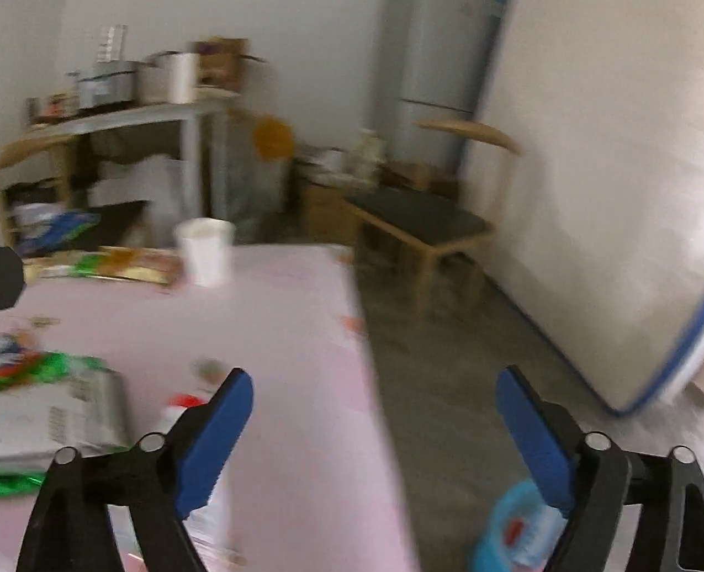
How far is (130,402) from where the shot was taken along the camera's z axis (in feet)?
0.926

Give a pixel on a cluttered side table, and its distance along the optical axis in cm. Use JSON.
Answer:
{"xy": [147, 114], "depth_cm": 85.0}

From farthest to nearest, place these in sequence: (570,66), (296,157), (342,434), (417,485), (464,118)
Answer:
(296,157)
(464,118)
(570,66)
(417,485)
(342,434)

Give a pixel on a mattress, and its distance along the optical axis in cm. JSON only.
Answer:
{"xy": [633, 169], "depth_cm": 74.9}

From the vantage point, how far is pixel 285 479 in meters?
0.246

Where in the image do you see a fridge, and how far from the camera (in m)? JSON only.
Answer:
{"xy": [434, 58], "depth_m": 1.452}

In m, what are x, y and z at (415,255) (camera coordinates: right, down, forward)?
(0.296, -0.144, 1.572)

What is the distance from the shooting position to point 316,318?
43.9cm

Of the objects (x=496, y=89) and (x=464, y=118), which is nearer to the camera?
(x=496, y=89)

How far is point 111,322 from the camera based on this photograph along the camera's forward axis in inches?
14.90

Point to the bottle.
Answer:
[183, 406]

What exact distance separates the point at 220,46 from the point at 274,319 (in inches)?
79.22

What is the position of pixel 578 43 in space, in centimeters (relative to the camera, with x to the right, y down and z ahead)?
(86.8, -96.2, 85.1)

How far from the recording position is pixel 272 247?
598 mm

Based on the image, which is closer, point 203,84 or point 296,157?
point 203,84

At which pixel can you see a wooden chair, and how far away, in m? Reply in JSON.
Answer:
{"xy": [423, 229], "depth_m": 0.933}

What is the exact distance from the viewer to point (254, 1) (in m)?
1.536

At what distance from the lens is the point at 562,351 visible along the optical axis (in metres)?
1.067

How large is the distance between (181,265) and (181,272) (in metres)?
0.020

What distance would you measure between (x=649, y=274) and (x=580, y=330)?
1.112 ft

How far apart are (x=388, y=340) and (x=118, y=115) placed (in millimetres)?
1190

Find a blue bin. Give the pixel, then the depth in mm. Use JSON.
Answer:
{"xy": [500, 555], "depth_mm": 369}

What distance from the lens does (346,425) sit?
0.312 meters
